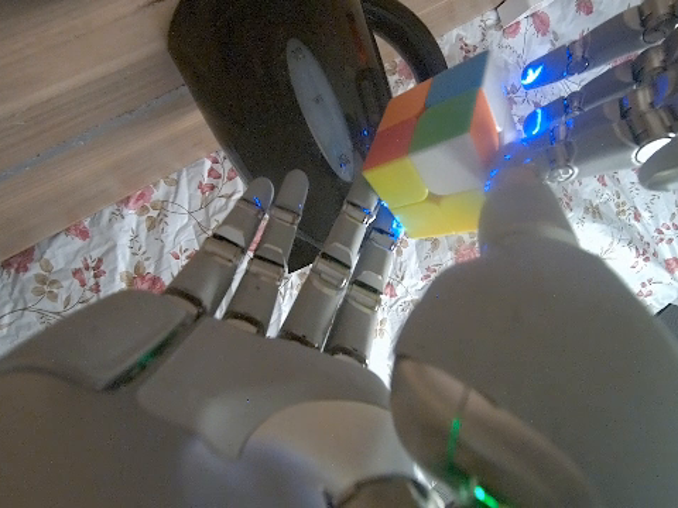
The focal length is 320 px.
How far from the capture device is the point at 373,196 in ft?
0.477

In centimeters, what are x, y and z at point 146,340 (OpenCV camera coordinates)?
(-4.0, 1.7, 6.3)

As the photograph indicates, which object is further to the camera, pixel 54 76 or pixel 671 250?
pixel 671 250

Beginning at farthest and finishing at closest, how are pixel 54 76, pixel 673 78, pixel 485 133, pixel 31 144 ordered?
pixel 31 144, pixel 54 76, pixel 673 78, pixel 485 133

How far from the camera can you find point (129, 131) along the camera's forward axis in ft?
1.069

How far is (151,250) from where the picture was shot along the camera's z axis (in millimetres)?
538

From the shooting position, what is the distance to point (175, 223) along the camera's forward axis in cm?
54.8

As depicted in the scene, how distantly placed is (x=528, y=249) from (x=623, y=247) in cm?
97.1

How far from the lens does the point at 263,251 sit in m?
0.133

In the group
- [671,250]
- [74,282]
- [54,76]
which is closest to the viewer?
[54,76]

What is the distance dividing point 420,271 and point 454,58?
1.397 feet

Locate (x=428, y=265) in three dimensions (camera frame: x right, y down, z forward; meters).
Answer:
(0.189, 0.025, 0.682)

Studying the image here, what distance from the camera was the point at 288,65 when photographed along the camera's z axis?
0.209 meters

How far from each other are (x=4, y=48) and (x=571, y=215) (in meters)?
0.907

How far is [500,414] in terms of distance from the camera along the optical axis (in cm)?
4.0

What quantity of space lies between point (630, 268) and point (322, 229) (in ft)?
2.951

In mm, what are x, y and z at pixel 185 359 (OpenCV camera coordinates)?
(-32, 20, 63)

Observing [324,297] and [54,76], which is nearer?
[324,297]

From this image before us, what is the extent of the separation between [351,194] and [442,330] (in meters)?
0.104

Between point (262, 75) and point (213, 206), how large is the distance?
0.397m

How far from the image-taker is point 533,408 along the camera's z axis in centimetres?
4.1

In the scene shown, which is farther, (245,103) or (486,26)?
(486,26)

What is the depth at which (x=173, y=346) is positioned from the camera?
0.066 metres
